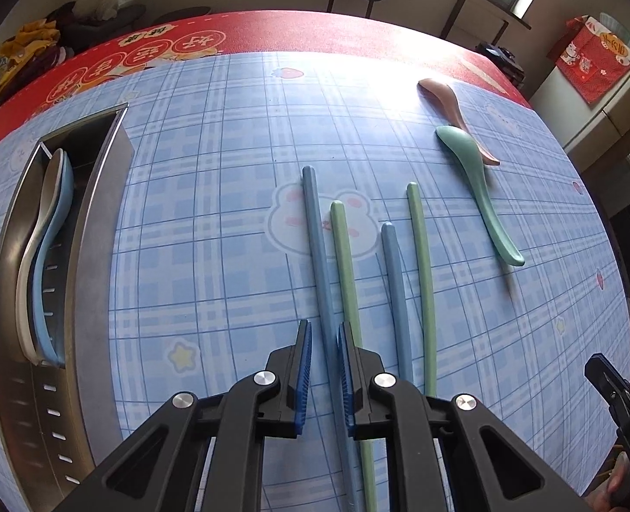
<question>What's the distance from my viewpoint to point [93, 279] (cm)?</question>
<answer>9.8 centimeters.</answer>
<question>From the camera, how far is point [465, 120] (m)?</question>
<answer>0.233 meters.</answer>
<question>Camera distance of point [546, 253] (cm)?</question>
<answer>18.1 centimeters.</answer>
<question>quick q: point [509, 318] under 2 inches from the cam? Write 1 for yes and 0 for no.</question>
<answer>0</answer>
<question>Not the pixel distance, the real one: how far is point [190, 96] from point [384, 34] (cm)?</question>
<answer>33.2 centimeters.</answer>
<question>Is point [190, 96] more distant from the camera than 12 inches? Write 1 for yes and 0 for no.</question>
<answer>0</answer>
